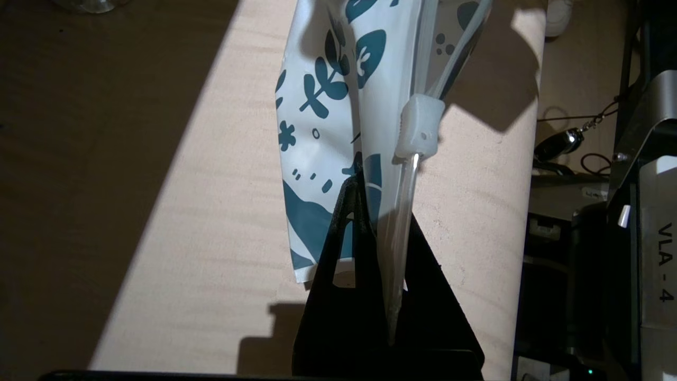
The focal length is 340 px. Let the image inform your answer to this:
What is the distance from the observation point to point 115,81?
21.1 cm

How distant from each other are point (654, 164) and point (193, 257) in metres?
0.383

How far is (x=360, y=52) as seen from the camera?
8.9cm

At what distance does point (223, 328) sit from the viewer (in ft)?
0.561

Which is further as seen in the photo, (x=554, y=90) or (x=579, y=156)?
(x=554, y=90)

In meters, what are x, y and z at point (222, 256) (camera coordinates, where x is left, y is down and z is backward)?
(0.061, 0.033, -0.181)

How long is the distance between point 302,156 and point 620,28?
151.2 cm

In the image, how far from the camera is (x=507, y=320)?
0.582ft

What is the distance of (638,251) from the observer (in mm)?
298

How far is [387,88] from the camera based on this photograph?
0.084m

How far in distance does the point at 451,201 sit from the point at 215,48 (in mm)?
173

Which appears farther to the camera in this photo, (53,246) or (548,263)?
(548,263)

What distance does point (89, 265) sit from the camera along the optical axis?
0.180 meters

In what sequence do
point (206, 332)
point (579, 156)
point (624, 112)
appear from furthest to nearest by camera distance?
point (579, 156) > point (624, 112) > point (206, 332)

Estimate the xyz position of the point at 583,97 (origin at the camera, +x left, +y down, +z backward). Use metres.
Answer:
(-0.789, -0.315, -1.094)

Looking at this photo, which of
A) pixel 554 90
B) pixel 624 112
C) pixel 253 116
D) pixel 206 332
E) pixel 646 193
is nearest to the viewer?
pixel 206 332

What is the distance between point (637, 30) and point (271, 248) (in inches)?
17.46

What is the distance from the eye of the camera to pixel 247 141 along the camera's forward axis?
0.200m

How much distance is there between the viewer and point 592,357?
1.162 ft

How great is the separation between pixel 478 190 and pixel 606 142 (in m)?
0.968

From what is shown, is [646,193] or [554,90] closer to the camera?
[646,193]

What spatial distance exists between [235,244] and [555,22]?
1.368 meters

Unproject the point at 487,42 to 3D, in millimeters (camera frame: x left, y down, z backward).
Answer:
(-96, -98, -219)
